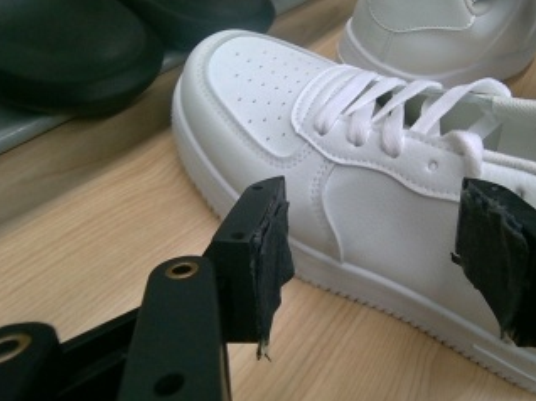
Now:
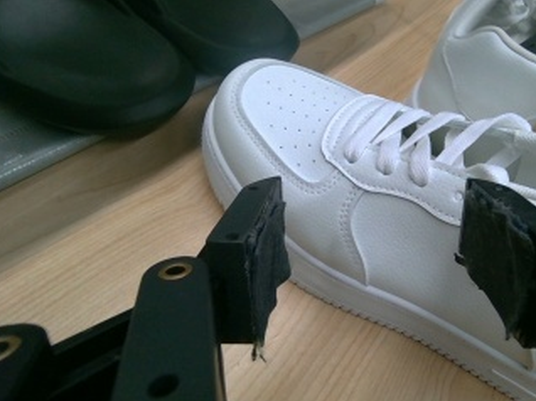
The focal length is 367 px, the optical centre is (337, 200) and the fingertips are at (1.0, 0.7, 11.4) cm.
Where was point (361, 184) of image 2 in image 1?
[332, 157]
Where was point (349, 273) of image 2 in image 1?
[323, 250]
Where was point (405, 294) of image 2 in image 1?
[382, 270]
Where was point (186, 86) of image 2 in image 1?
[154, 61]
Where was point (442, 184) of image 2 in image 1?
[415, 154]
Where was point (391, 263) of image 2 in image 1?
[366, 239]
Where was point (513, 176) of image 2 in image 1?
[493, 145]
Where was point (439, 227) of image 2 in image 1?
[413, 199]
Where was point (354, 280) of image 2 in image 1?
[329, 257]
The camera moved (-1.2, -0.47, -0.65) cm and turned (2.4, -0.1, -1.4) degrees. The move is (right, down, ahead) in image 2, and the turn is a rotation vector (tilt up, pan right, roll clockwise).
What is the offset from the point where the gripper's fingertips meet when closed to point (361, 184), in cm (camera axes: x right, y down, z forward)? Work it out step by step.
Match in image 1: (332, 157)
Lens distortion: small
Without the rotation = (332, 157) rotated by (-2.4, 0.1, 1.4) degrees = (334, 172)
Parallax in x = 334 − 361 = -27 px
Pixels from centre = 334 − 337 = -3 px
Depth = (focal length × move right − pixels from centre × move ahead) / parallax = (367 × (-1.2) − (-3) × (-0.65)) / (-27) = (-440.4 − 1.95) / (-27) = -442.35 / (-27) = 16.4 cm
Right of the camera = (x − centre x) × depth / focal length = (361 − 337) × 16.4 / 367 = 1.1 cm
Down from the camera = (y − centre y) × depth / focal length = (184 − 200) × 16.4 / 367 = -0.7 cm
Offset = (right, down, depth) − fingertips = (1.1, -0.7, 16.4) − (1.0, 0.7, 11.4) = (0.1, -1.4, 5.0) cm
If I closed now, would that point be between the fingertips? no
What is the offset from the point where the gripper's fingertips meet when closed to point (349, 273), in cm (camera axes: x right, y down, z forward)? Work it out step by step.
Match in image 1: (323, 250)
Lens distortion: small
Without the rotation = (323, 250) rotated by (-2.4, 0.1, 1.4) degrees = (322, 265)
Parallax in x = 322 − 349 = -27 px
Pixels from centre = 322 − 337 = -15 px
Depth = (focal length × move right − pixels from centre × move ahead) / parallax = (367 × (-1.2) − (-15) × (-0.65)) / (-27) = (-440.4 − 9.75) / (-27) = -450.15 / (-27) = 16.7 cm
Right of the camera = (x − centre x) × depth / focal length = (349 − 337) × 16.7 / 367 = 0.5 cm
Down from the camera = (y − centre y) × depth / focal length = (273 − 200) × 16.7 / 367 = 3.3 cm
Offset = (right, down, depth) − fingertips = (0.5, 3.3, 16.7) − (1.0, 0.7, 11.4) = (-0.5, 2.6, 5.3) cm
If I closed now, would that point be between the fingertips? no
